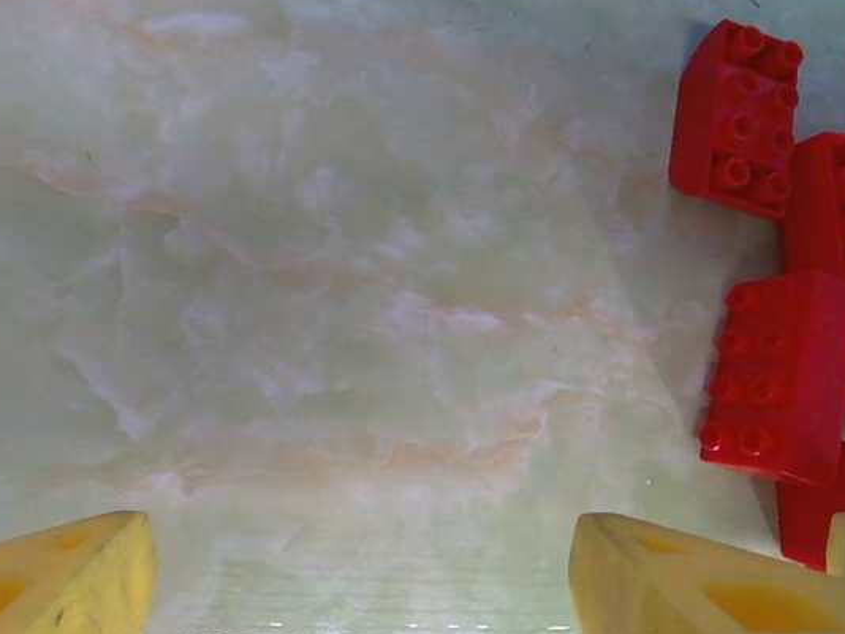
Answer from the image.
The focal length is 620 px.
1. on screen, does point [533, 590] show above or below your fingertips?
Below.
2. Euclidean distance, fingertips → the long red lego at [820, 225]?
19.6 cm.
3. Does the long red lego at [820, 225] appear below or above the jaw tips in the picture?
Above.
